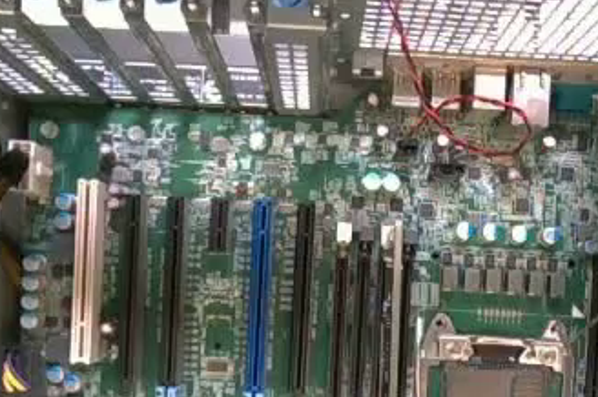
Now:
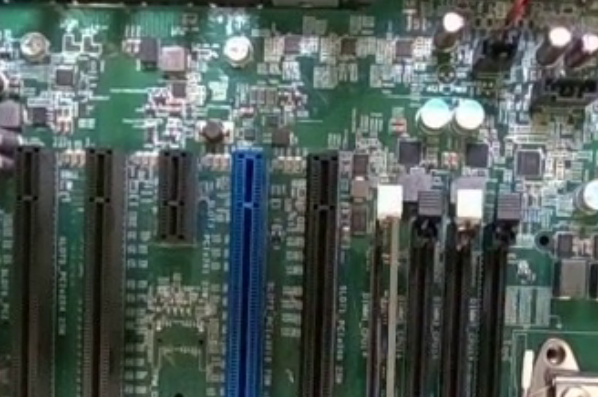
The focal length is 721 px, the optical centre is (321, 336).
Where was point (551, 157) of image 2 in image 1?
[440, 207]
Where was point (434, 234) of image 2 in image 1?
[370, 250]
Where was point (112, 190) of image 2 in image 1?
[182, 221]
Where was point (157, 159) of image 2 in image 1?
[208, 203]
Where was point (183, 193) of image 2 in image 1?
[224, 224]
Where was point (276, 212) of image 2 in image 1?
[278, 235]
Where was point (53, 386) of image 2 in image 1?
[142, 337]
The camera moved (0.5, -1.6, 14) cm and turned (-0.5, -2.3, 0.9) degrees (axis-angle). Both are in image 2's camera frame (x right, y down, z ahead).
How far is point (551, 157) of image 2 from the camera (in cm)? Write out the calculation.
In image 1: (440, 207)
Lens distortion: small
Corrected for the turn = (440, 207) rotated by (0.5, 2.3, -0.9) degrees = (468, 197)
Shift in x = 468 − 551 = -83 px
Pixels from centre = 468 − 321 = 147 px
Depth = (focal length × move right − pixels from centre × move ahead) ÷ shift = (721 × 0.5 − 147 × 14) ÷ (-83) = (360.5 − 2058) ÷ (-83) = -1697.5 ÷ (-83) = 20.5 cm
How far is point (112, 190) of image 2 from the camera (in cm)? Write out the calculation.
In image 1: (182, 221)
Lens distortion: small
Corrected for the turn = (182, 221) rotated by (0.5, 2.3, -0.9) degrees = (210, 217)
Shift in x = 210 − 112 = 98 px
Pixels from centre = 210 − 321 = -111 px
Depth = (focal length × move right − pixels from centre × move ahead) ÷ shift = (721 × 0.5 − (-111) × 14) ÷ 98 = (360.5 − (-1554)) ÷ 98 = 1914.5 ÷ 98 = 19.5 cm
